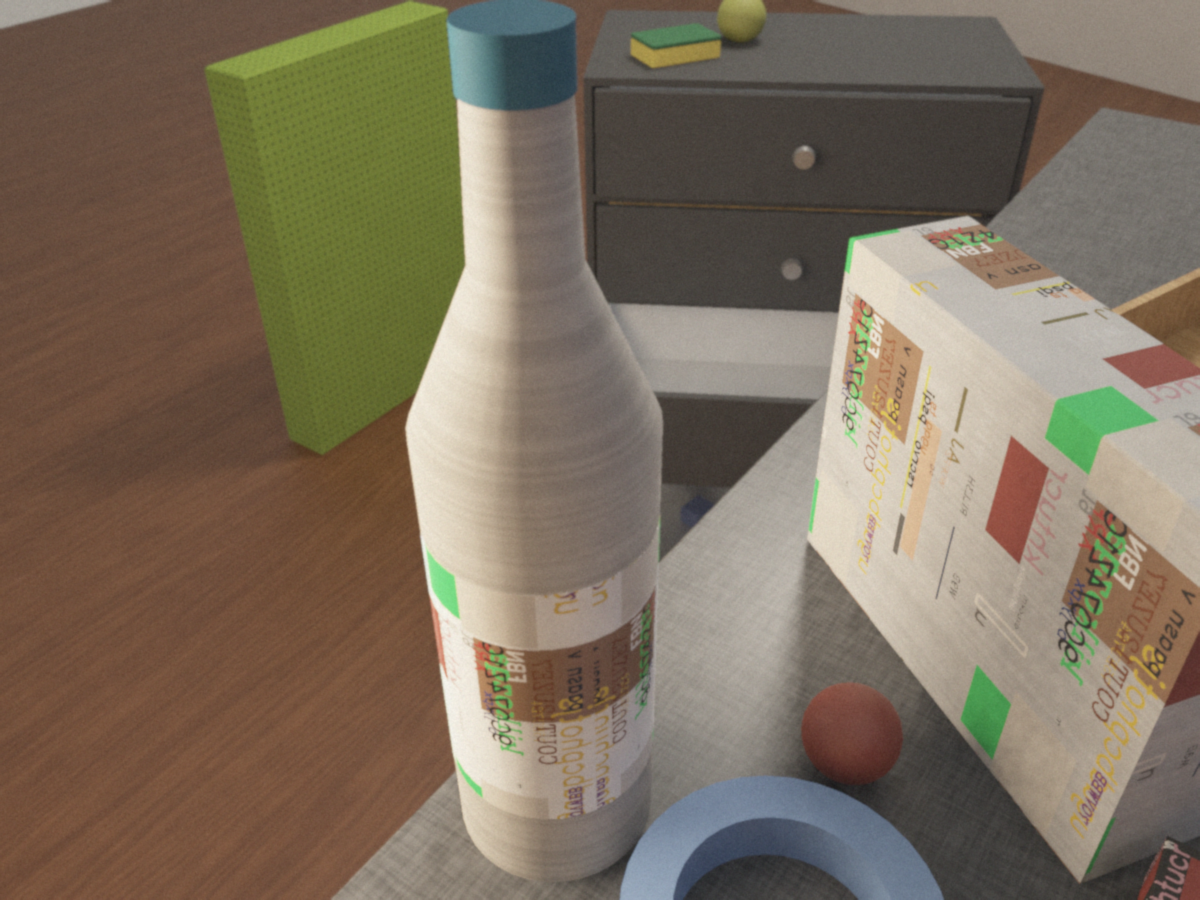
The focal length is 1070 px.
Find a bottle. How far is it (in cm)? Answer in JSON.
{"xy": [537, 478], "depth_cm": 28.6}
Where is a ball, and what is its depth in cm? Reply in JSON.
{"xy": [852, 733], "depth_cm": 40.9}
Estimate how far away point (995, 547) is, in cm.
39.9
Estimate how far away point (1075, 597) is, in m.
0.363
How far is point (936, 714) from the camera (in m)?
0.460
